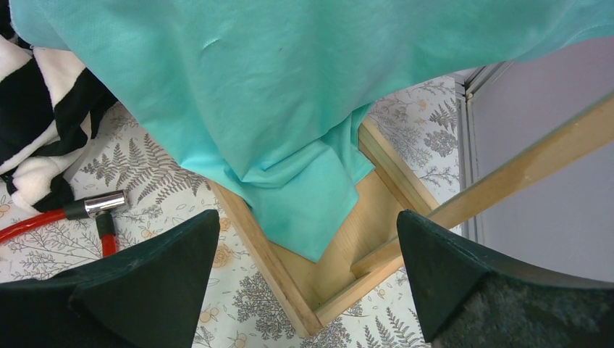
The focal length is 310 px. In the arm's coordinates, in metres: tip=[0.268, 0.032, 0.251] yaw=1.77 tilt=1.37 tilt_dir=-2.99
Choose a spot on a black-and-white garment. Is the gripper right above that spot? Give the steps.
Black-and-white garment: at (56, 101)
Where the gripper would land: (263, 291)
Offset right in the picture ≈ -0.237 m
Offset up in the picture ≈ 0.173 m
Picture right, in the arm's axes = (cos(yaw), sin(yaw)) = (cos(1.77), sin(1.77)) = (-0.198, 0.980)
Picture up, in the arm's axes = (-sin(yaw), cos(yaw)) = (-0.980, -0.198)
Move = offset right × picture right + offset up × picture up = -0.237 × (-0.198, 0.980) + 0.173 × (-0.980, -0.198) = (-0.123, -0.267) m
Target = tip + move = (0.268, 0.032) + (-0.123, -0.267) = (0.145, -0.235) m
Length of the move = √((-0.123)² + (-0.267)²) = 0.294 m
Lined up (within 0.02 m)? 0.294 ≥ 0.02, so no
